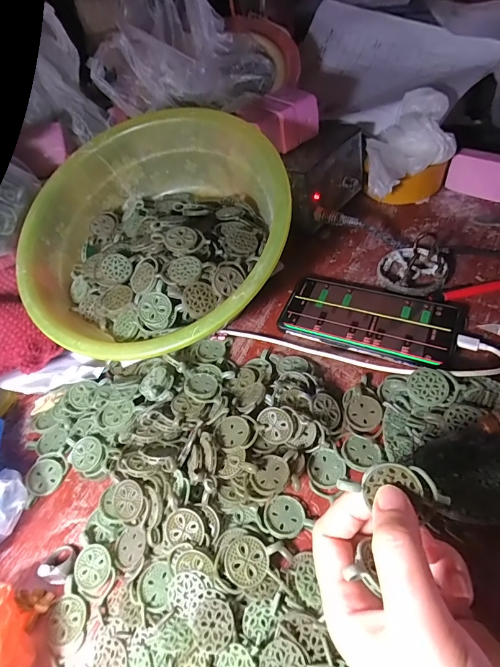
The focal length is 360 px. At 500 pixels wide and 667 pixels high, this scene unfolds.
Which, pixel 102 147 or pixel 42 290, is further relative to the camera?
pixel 102 147

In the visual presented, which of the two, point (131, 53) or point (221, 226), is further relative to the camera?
point (131, 53)

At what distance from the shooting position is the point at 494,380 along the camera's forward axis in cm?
28.3

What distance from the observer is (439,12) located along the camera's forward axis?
1.591 ft

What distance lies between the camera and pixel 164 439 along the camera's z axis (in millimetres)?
307

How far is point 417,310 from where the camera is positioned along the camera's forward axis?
358 mm

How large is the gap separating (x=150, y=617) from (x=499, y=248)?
476 millimetres

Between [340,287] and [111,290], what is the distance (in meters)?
0.233

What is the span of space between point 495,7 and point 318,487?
632 millimetres

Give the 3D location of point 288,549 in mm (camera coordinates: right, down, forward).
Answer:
(27, 151, 254)

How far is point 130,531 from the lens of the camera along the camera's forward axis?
27.9 centimetres

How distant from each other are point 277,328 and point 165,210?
0.585 feet

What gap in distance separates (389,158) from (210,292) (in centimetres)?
29.6

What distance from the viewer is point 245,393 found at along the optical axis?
32.4 cm

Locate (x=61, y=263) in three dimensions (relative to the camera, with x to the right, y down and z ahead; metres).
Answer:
(-0.206, -0.077, 0.398)

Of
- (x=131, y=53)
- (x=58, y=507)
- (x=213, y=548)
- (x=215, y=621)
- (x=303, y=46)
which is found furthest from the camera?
(x=303, y=46)

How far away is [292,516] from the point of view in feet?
0.877

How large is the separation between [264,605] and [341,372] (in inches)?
7.45

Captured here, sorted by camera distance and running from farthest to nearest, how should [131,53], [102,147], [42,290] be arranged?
1. [131,53]
2. [102,147]
3. [42,290]

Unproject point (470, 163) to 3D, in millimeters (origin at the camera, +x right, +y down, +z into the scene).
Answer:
(268, -207, 442)

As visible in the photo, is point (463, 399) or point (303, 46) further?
point (303, 46)

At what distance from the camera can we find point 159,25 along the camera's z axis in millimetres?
492

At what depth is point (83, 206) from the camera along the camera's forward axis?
1.363ft
